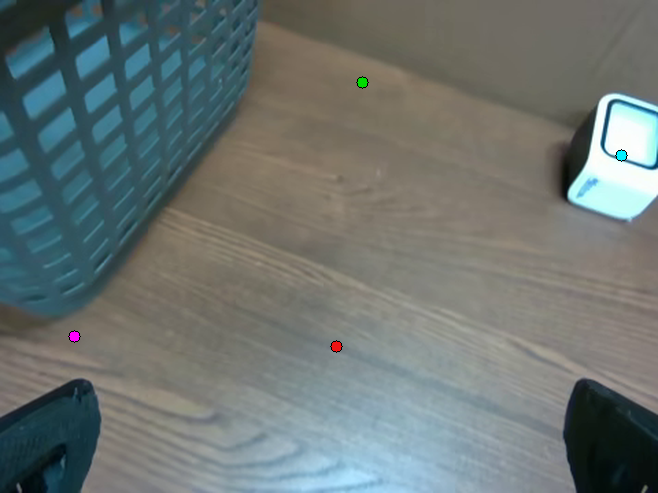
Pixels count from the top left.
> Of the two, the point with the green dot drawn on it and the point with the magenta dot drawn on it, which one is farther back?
point with the green dot drawn on it
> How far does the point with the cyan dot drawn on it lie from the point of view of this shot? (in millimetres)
506
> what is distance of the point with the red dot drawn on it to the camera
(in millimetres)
384
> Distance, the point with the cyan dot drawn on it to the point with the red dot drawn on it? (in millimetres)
397
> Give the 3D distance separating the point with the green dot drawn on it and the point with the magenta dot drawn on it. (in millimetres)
469
